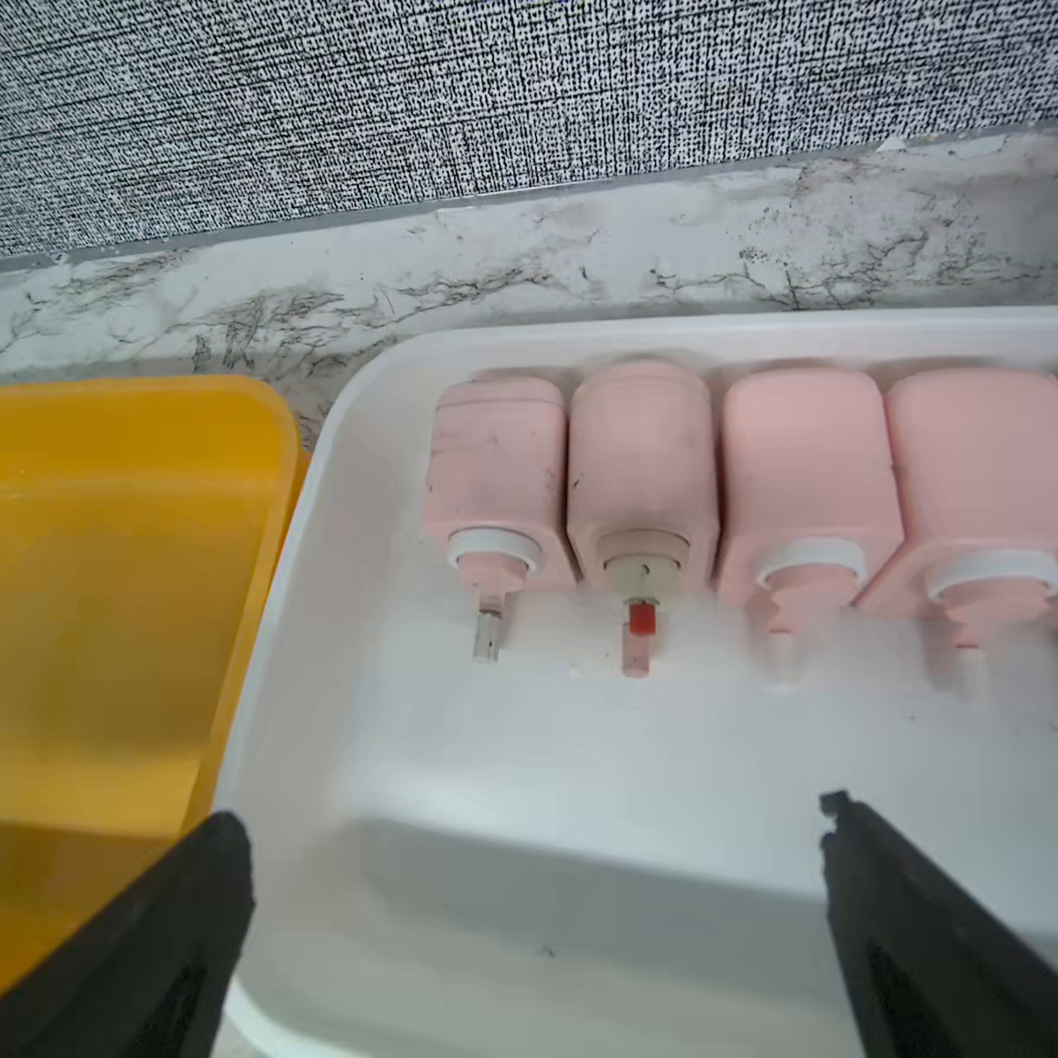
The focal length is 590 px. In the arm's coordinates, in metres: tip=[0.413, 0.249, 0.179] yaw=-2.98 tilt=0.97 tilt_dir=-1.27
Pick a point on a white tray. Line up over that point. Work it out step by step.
White tray: pixel (627, 778)
Where the gripper would land: (619, 851)
Offset right in the image: about 0.005 m
Offset up in the image: about 0.025 m
Image right, in the arm's axes = (cos(yaw), sin(yaw)) = (cos(-2.98), sin(-2.98)) = (-0.987, -0.161)
Image up, in the arm's axes = (-sin(yaw), cos(yaw)) = (0.161, -0.987)
Move = offset right * image right + offset up * image up = 0.005 * (-0.987, -0.161) + 0.025 * (0.161, -0.987) = (-0.001, -0.025) m
New position = tip + move = (0.413, 0.249) + (-0.001, -0.025) = (0.412, 0.224) m
Length of the move = sqrt((-0.001)^2 + (-0.025)^2) = 0.025 m
Lined up before moving (within 0.02 m)? 0.025 >= 0.02, so no
